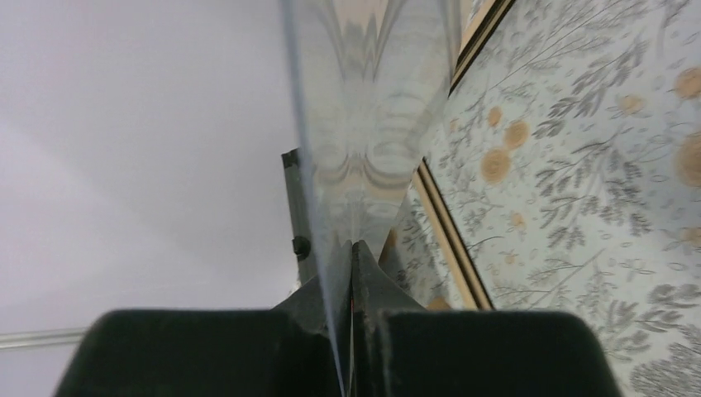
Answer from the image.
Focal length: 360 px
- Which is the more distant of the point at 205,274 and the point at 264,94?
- That would be the point at 205,274.
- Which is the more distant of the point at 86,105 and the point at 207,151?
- That would be the point at 207,151.
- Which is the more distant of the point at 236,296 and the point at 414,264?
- That would be the point at 236,296.
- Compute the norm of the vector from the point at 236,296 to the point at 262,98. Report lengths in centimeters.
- I get 63.4 centimeters.
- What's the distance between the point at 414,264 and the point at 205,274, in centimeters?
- I'd say 56.2 centimeters.
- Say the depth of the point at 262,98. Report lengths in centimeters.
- About 53.0 centimeters from the camera.
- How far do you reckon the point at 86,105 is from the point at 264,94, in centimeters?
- It comes to 23.2 centimeters.
